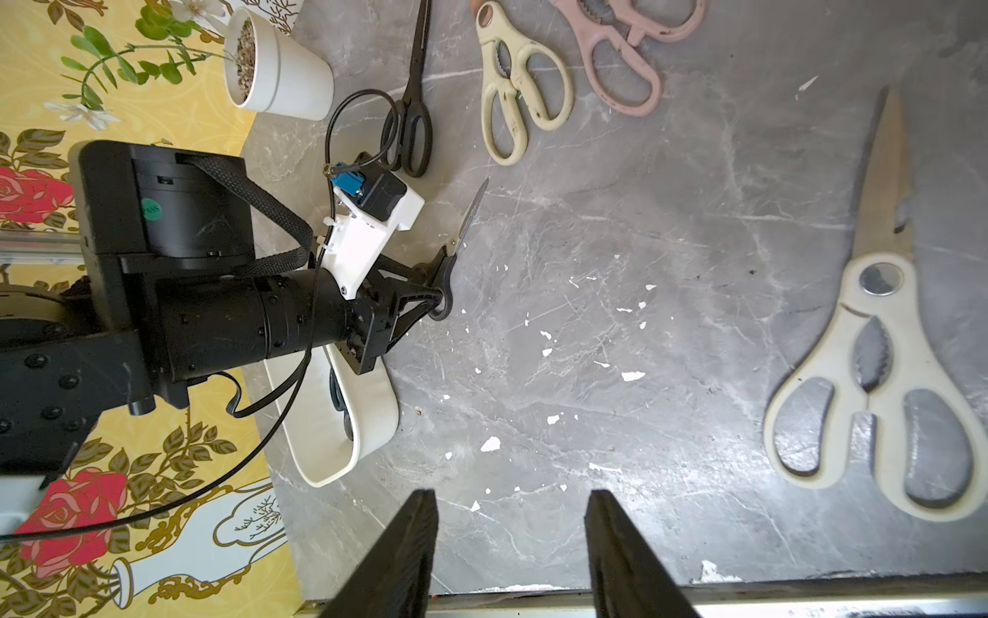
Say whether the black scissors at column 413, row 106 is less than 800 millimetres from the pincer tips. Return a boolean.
true
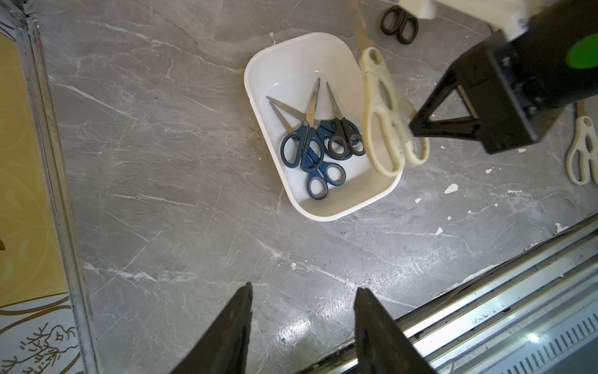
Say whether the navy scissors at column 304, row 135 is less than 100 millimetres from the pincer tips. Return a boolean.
false
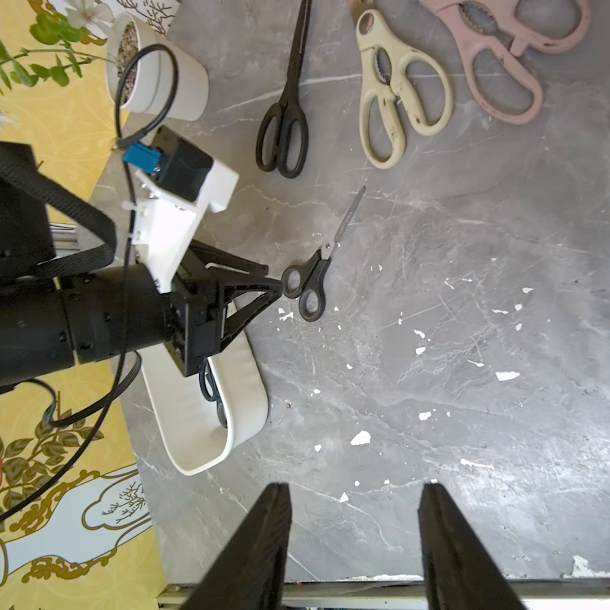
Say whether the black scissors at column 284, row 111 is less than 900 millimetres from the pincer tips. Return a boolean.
true
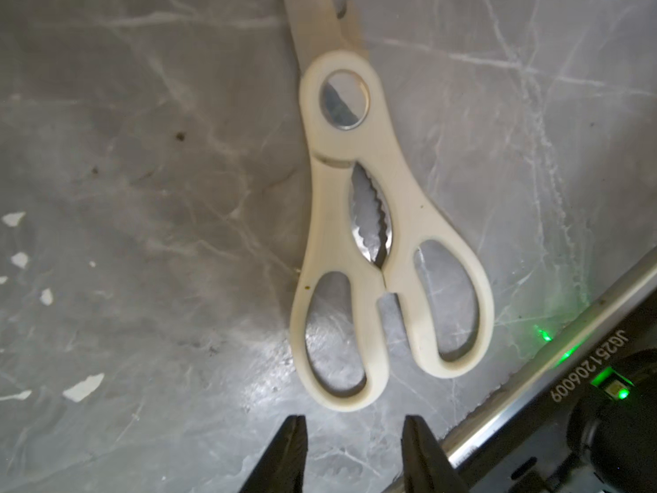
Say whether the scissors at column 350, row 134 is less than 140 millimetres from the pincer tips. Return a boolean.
true
